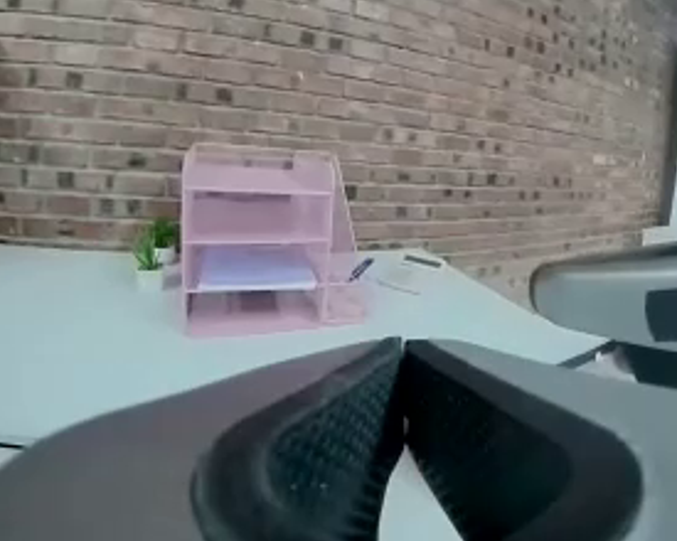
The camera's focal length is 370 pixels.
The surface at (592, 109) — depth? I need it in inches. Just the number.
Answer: 49.8
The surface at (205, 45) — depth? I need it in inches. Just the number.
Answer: 30.0
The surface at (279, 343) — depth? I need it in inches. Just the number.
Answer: 24.5
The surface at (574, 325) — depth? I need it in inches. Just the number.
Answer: 5.1
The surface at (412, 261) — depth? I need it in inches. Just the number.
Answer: 35.5
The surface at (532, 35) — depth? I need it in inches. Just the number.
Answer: 40.8
